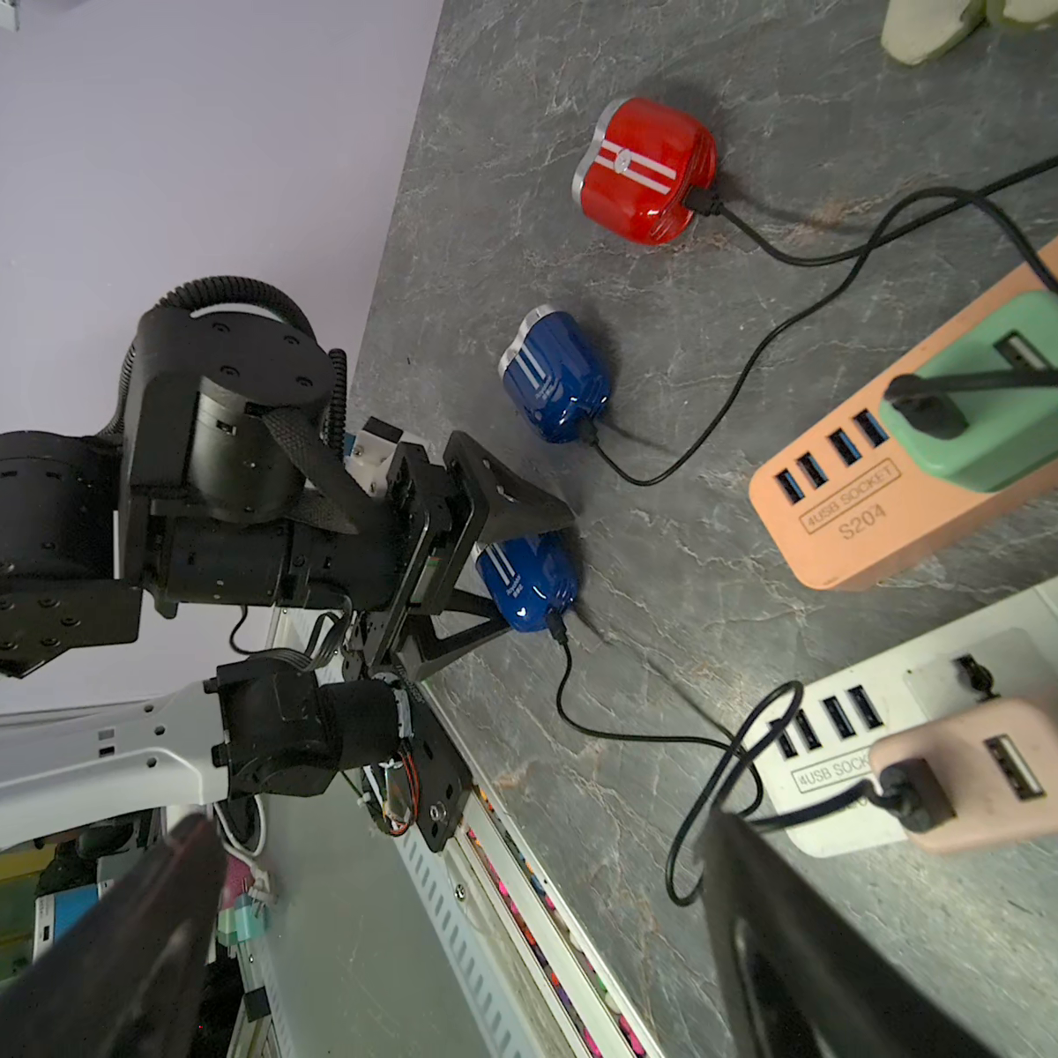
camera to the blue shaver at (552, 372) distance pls Around 32.6 centimeters.
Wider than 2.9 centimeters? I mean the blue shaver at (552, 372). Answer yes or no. Yes.
